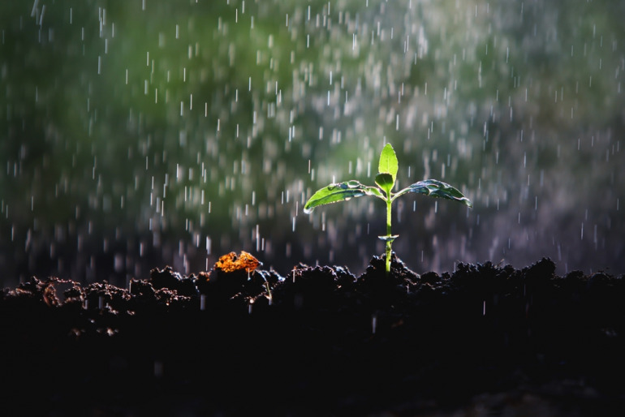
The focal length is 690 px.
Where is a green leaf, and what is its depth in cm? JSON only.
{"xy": [340, 194], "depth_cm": 34.1}
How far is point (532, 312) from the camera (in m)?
0.296
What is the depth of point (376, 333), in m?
0.289
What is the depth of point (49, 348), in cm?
29.2
